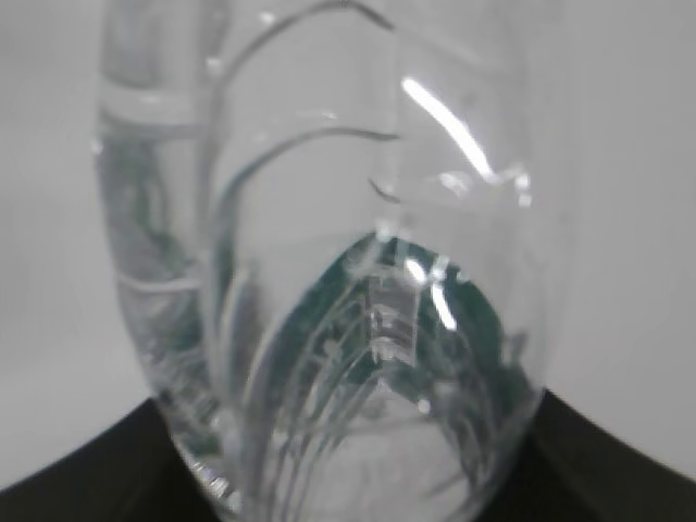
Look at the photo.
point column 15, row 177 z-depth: 22.9 cm.
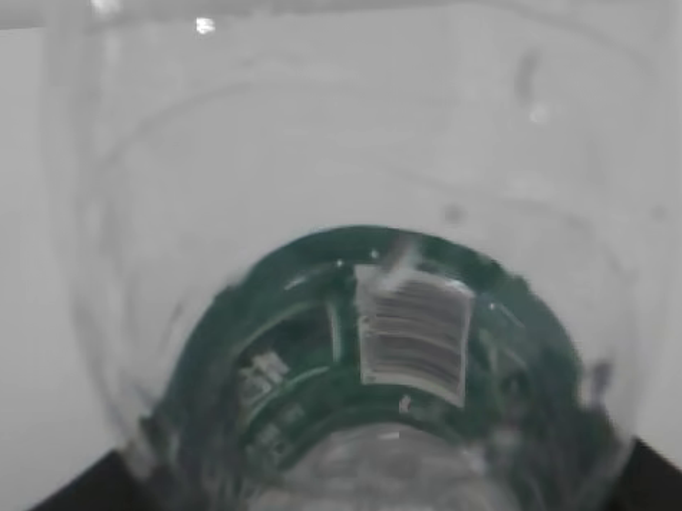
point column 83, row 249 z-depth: 26.6 cm.
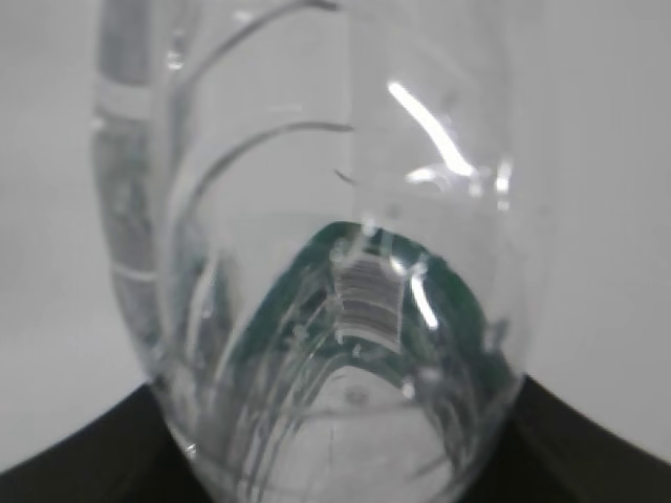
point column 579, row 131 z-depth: 40.0 cm.
